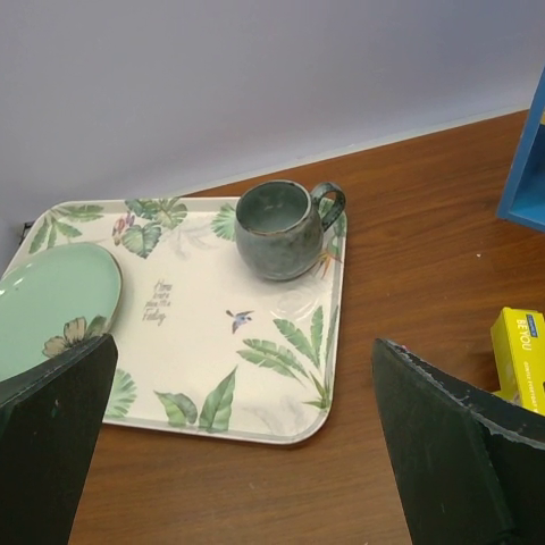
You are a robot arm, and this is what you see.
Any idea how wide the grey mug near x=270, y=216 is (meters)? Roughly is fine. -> Probably around 0.09m.
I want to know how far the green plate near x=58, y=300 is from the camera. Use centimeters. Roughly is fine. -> The depth is 54cm.
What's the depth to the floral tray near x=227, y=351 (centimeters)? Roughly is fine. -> Close to 47cm.
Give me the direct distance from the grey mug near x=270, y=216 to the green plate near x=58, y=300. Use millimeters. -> That's roughly 283mm.
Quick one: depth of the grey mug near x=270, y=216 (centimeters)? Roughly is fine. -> That's 49cm.
